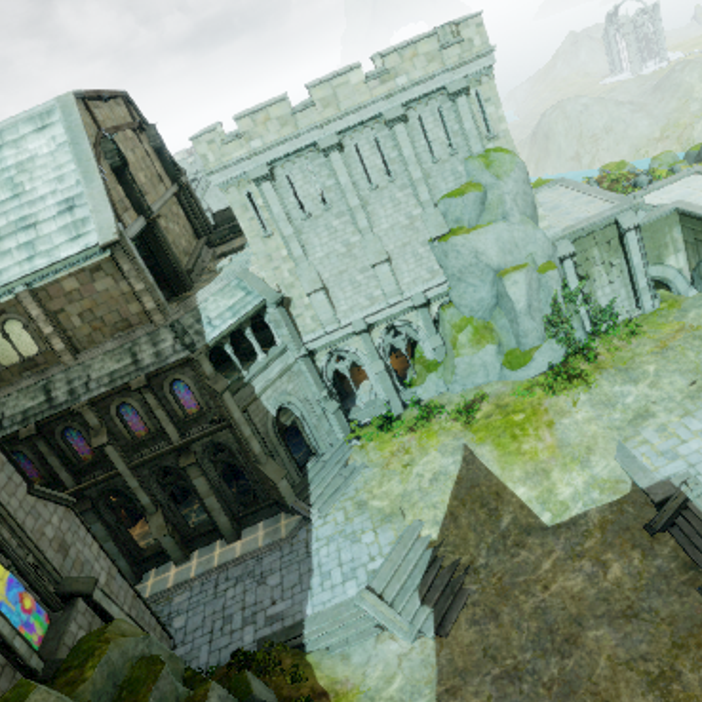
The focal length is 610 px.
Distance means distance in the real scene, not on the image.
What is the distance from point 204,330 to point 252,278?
3.73 m

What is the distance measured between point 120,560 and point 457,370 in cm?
1814

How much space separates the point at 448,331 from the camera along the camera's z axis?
30504mm

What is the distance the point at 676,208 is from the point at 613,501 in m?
16.0

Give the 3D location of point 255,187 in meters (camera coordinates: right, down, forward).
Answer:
(-4.30, -7.57, 27.68)

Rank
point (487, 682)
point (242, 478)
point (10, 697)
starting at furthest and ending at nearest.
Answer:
point (242, 478), point (487, 682), point (10, 697)

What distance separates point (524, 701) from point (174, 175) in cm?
3303

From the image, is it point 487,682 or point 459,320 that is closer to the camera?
point 487,682

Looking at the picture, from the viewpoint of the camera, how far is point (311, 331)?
3040 cm

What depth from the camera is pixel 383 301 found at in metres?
30.1

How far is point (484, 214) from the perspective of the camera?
92.9ft

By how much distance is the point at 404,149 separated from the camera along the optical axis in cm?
2744

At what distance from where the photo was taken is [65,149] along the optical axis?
26.1 meters

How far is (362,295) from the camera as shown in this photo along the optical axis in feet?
98.3

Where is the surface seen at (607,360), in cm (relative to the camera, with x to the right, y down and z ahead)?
(1259, 39, 2924)

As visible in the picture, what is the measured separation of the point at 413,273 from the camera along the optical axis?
29797 millimetres

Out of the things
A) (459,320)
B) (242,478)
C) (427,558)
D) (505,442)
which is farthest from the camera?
(242,478)

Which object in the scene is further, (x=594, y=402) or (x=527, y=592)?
(x=594, y=402)

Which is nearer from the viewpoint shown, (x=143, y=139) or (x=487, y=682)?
(x=487, y=682)

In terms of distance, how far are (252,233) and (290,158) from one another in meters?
3.88

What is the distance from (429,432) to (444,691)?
11.8 meters

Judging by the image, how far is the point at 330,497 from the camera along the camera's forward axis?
97.4 feet

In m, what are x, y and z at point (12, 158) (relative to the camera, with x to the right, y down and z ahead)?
(-14.44, -8.32, 26.34)
